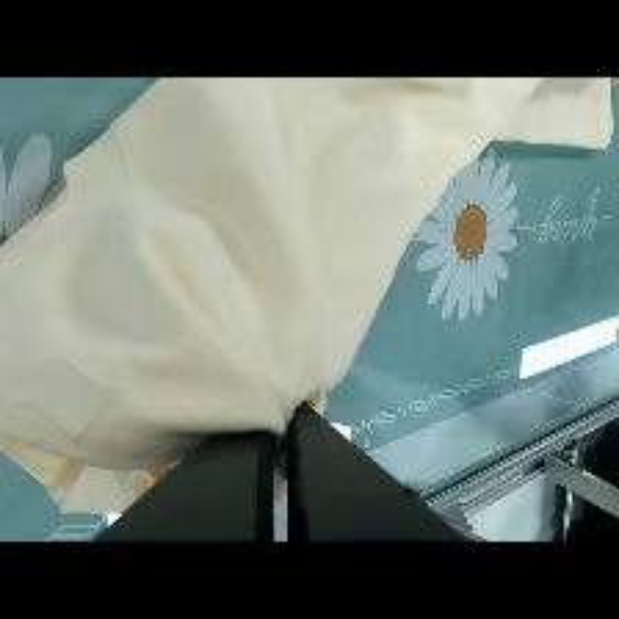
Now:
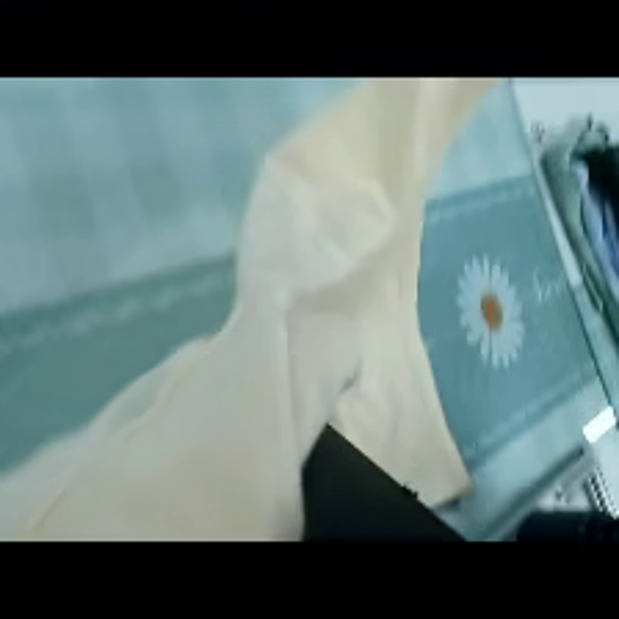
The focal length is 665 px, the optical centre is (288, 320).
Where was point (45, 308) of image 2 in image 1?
out of view
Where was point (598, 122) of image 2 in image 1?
out of view
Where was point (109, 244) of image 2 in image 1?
out of view
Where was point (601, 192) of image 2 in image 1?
out of view
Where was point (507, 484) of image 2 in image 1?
[599, 392]
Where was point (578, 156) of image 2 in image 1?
out of view
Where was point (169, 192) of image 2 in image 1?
out of view
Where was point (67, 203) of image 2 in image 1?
out of view
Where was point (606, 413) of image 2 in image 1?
out of view
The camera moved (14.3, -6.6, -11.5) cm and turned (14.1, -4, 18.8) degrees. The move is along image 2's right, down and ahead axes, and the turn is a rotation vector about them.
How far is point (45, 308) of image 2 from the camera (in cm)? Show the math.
Match in image 1: out of view, so can't triangulate
Depth ~ 45.9 cm
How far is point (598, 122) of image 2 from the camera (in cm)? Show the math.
Match in image 1: out of view, so can't triangulate
Depth ~ 99.5 cm
